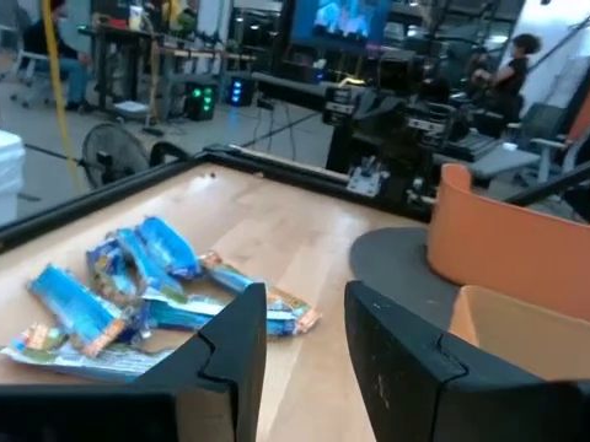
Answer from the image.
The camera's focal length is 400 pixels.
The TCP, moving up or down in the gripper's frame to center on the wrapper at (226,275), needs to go 12.1cm down.
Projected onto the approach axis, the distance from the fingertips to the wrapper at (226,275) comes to 24.9cm.
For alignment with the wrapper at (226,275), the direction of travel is left.
